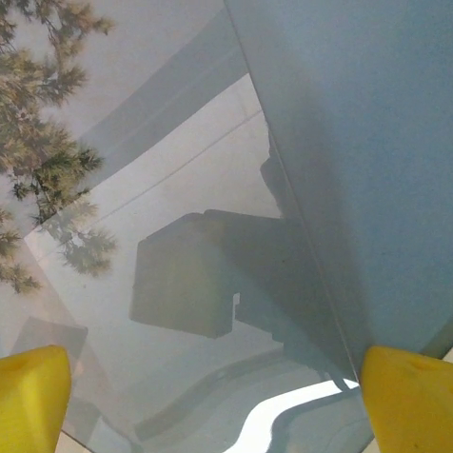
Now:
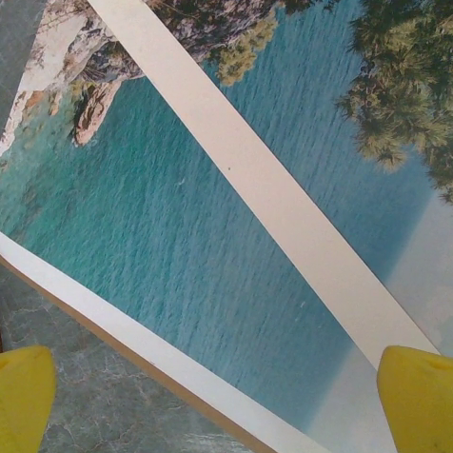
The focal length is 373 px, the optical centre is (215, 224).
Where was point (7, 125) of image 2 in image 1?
out of view
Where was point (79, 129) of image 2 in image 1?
out of view
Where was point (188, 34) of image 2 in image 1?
out of view
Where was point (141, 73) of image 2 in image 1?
out of view
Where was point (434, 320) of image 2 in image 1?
hidden
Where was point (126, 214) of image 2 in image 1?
out of view
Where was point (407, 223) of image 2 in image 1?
out of view
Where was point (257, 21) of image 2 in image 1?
out of view
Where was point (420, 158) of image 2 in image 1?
out of view
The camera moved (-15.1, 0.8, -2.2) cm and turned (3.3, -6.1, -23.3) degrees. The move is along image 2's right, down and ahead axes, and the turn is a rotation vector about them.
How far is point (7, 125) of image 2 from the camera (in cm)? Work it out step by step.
In image 1: out of view, so can't triangulate
Depth ≈ 25.2 cm
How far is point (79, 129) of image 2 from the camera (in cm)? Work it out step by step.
In image 1: out of view, so can't triangulate
Depth ≈ 22.6 cm
